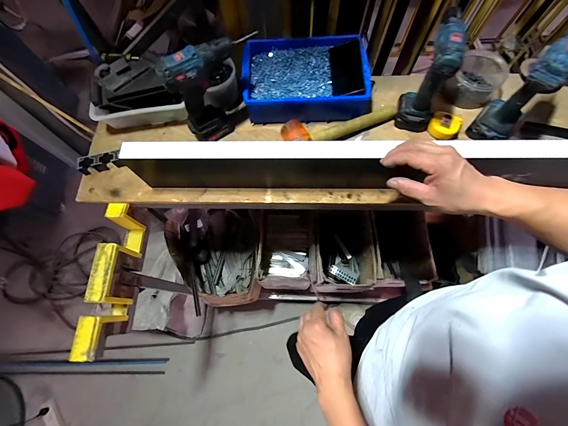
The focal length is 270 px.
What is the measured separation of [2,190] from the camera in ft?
3.500

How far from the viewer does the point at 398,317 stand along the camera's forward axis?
0.467 metres

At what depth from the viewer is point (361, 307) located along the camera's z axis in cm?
134.4

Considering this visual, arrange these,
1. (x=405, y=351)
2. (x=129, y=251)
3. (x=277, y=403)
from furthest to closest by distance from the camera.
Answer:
(x=277, y=403)
(x=129, y=251)
(x=405, y=351)

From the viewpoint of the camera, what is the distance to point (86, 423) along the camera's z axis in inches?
51.30

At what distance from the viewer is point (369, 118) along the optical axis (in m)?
0.653

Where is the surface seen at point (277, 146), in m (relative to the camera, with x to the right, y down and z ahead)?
(-0.012, -0.125, 0.512)

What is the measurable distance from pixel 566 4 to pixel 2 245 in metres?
3.287

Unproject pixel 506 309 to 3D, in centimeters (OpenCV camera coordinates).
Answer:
(23.6, 10.2, 29.5)

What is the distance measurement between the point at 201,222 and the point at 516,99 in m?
1.048

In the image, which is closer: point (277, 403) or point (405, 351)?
point (405, 351)

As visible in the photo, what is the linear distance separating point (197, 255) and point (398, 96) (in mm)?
889

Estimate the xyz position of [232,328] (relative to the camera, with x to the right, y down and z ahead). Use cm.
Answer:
(-25.8, 57.7, 138.1)

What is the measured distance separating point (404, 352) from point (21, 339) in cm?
187.8

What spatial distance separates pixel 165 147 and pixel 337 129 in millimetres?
377

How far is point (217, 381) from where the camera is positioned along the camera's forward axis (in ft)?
4.376

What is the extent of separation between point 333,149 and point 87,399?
66.96 inches

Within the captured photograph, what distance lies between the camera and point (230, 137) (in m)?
0.687

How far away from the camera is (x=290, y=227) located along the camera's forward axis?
1.189 metres

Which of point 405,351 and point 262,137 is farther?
point 262,137

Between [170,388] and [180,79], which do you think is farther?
[170,388]

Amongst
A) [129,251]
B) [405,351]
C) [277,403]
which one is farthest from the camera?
[277,403]

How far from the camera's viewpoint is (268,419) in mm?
1272
